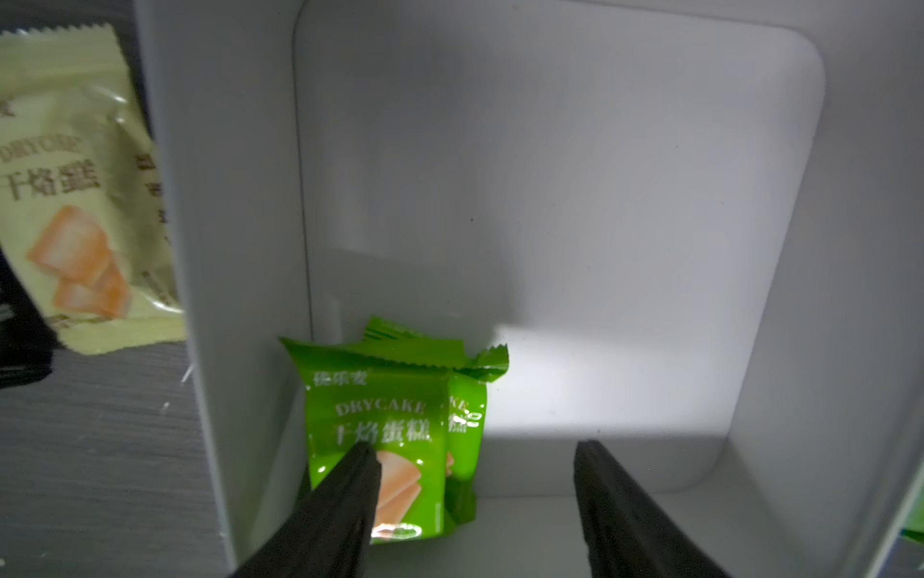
Would you need to slide right to line up with the storage box at (575, 181)? Write 1 for yes and 0 for no. 1
What's the distance to the green packet at (485, 368) from the camera position? 4 in
Distance the end effector must still advance to draw even with the storage box at (575, 181)? 2 in
Does the direction the gripper faces take it within 0.3 in of the green packet at (485, 368)? Write 1 for yes and 0 for no. 0
